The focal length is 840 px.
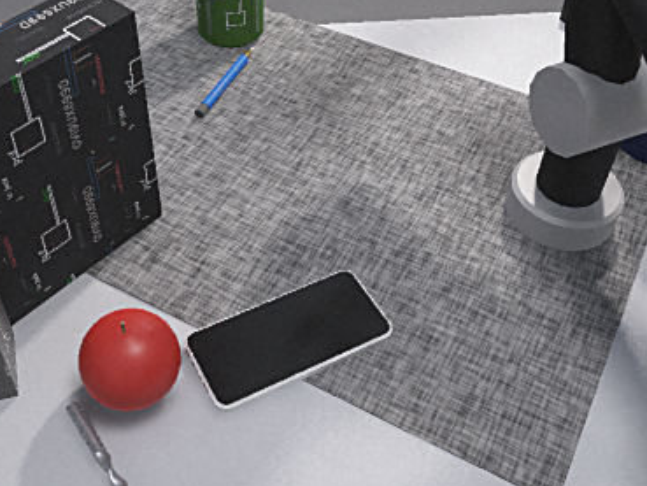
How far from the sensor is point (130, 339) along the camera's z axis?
55.9 cm

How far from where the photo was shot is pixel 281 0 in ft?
7.214

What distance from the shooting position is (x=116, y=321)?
56.9cm

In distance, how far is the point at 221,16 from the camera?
0.840 meters

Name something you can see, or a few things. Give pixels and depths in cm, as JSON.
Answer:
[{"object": "phone", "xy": [286, 339], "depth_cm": 63.1}, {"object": "pen", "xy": [223, 85], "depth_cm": 82.1}]

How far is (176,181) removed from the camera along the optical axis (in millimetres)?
744

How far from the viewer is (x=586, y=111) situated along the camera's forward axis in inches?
23.70

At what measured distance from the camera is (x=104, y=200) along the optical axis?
0.644 metres

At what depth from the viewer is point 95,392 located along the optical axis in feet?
1.845

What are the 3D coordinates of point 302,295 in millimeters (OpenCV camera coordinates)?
(-17, 40, 658)
